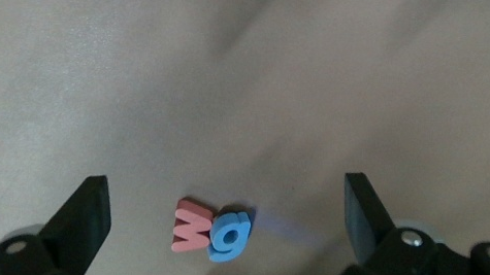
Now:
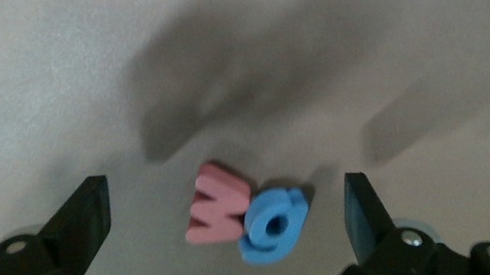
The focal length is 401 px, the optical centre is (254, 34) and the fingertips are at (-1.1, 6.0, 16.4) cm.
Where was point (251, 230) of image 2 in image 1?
[214, 240]
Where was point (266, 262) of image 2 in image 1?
[225, 259]
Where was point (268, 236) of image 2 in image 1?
[225, 243]
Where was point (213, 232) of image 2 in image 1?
[189, 243]
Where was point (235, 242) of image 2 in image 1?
[205, 249]
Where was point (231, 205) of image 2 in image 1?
[200, 226]
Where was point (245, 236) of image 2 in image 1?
[210, 244]
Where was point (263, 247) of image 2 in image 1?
[223, 251]
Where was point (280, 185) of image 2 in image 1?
[231, 210]
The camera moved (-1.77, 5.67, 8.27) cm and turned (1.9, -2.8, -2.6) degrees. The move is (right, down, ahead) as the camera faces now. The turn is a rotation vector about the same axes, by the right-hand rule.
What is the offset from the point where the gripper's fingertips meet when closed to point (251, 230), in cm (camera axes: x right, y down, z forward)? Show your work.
In image 1: (214, 240)
Lens distortion: small
Without the rotation = (214, 240) rotated by (-1.9, 2.8, 2.6) degrees = (223, 255)
Disparity in x = 223 - 251 = -28 px
Pixels from centre = 223 - 254 = -31 px
Depth = (focal length × move right - pixels from centre × move ahead) / disparity = (401 × (-1.77) - (-31) × 8.27) / (-28) = (-709.77 - (-256.37)) / (-28) = -453.4 / (-28) = 16.2 cm
Right of the camera = (x - centre x) × depth / focal length = (251 - 254) × 16.2 / 401 = -0.1 cm
Down from the camera = (y - centre y) × depth / focal length = (230 - 34) × 16.2 / 401 = 7.9 cm
From the fingertips = (right, down, depth) - fingertips = (-0.1, 7.9, 16.2) - (-1.1, 6.0, 16.4) = (1.0, 1.9, -0.2) cm
Between the fingers? no
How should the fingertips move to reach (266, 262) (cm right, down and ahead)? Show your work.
In image 1: (225, 259)
Lens distortion: small
Without the rotation = (225, 259) rotated by (-1.9, 2.8, 2.6) degrees = (234, 275)
Disparity in x = 234 - 266 = -32 px
Pixels from centre = 234 - 254 = -20 px
Depth = (focal length × move right - pixels from centre × move ahead) / disparity = (401 × (-1.77) - (-20) × 8.27) / (-32) = (-709.77 - (-165.4)) / (-32) = -544.37 / (-32) = 17.0 cm
Right of the camera = (x - centre x) × depth / focal length = (266 - 254) × 17.0 / 401 = 0.5 cm
Down from the camera = (y - centre y) × depth / focal length = (262 - 34) × 17.0 / 401 = 9.7 cm
From the fingertips = (right, down, depth) - fingertips = (0.5, 9.7, 17.0) - (-1.1, 6.0, 16.4) = (1.6, 3.7, 0.6) cm
Between the fingers? no
